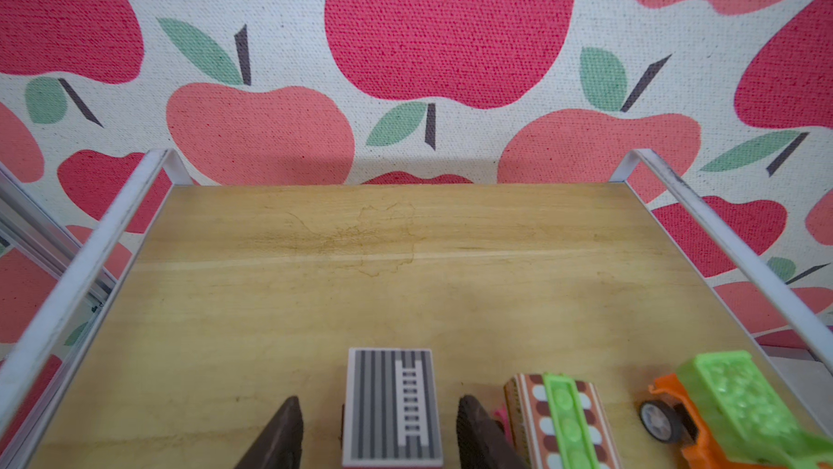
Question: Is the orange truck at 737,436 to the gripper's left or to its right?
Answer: right

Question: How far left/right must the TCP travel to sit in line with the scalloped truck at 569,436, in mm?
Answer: 53mm to the right

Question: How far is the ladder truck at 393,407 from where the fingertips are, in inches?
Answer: 0.4in

